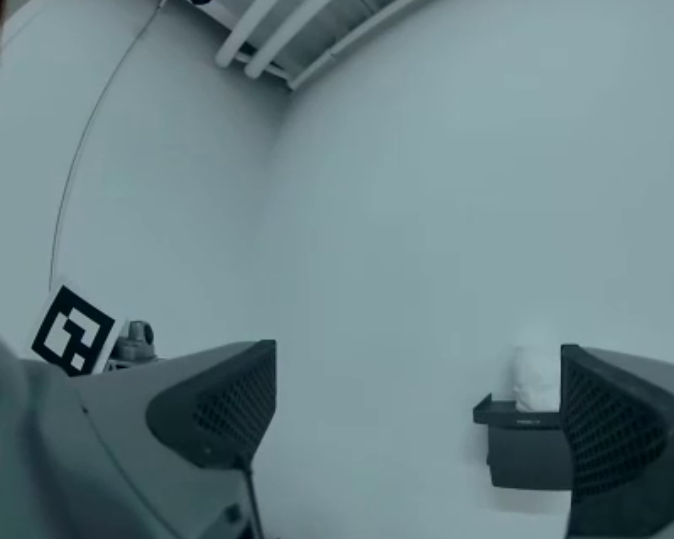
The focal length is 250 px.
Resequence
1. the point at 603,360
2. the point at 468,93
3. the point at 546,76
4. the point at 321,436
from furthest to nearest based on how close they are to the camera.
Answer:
the point at 321,436 > the point at 468,93 > the point at 546,76 > the point at 603,360

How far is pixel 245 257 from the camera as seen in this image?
1153 millimetres

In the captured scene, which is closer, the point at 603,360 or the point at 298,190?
the point at 603,360

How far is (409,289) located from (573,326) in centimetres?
32.4

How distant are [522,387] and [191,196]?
1.22 m

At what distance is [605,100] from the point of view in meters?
0.24

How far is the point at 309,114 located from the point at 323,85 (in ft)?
0.56

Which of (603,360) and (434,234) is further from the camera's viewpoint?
(434,234)

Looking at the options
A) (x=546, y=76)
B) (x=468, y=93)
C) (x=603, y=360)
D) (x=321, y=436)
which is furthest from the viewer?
(x=321, y=436)

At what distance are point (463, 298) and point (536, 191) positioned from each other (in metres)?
0.24

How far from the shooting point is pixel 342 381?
64.6 centimetres

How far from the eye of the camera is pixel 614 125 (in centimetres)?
23.1

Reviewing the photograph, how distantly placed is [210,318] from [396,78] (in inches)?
43.94

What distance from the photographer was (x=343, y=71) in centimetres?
95.4

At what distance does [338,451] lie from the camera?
2.035ft

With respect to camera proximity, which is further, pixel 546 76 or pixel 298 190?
pixel 298 190

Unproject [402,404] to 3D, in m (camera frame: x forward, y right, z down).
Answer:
(0.508, 0.124, 0.288)

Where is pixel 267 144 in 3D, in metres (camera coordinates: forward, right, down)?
(1.278, -0.393, -0.643)

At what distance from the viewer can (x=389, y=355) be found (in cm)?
55.2

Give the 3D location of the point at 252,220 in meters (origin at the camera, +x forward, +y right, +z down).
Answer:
(1.193, -0.397, -0.217)

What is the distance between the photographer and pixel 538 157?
347 mm

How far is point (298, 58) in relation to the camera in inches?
49.48

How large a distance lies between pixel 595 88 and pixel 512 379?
1.922 feet
